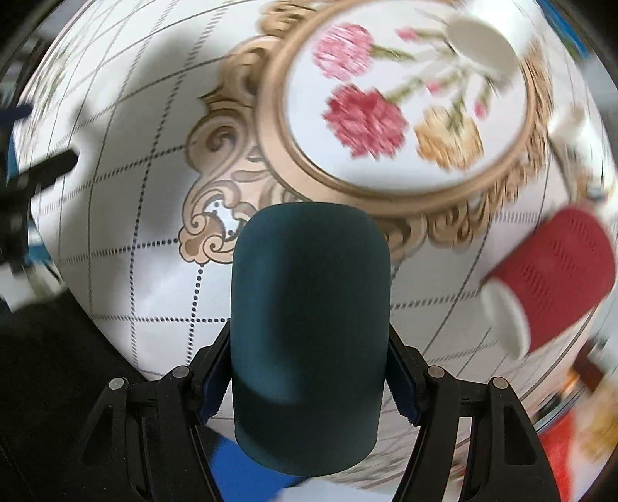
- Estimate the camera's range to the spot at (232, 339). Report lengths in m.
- 0.083 metres
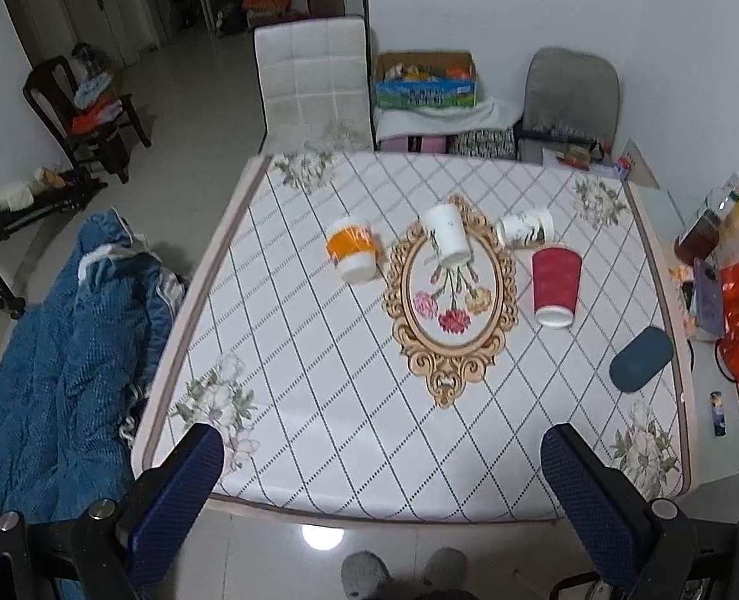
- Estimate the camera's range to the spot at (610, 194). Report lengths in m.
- 0.746 metres
